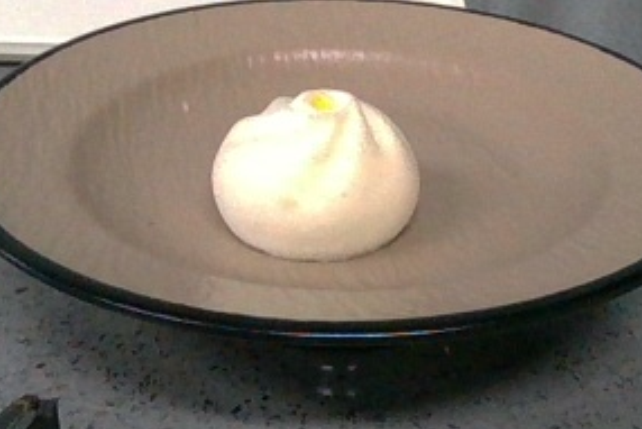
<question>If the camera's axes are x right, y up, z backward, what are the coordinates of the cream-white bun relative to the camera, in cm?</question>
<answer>(-0.3, 1.3, -23.1)</answer>
